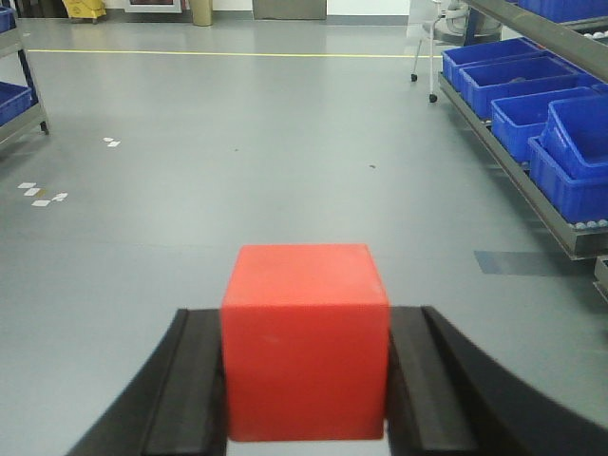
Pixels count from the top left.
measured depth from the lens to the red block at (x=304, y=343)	0.10 m.
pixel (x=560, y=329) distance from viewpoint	1.39 m.
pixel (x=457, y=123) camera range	2.68 m.
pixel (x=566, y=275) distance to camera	1.59 m.
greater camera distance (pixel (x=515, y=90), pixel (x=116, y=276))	Pixel (x=515, y=90).
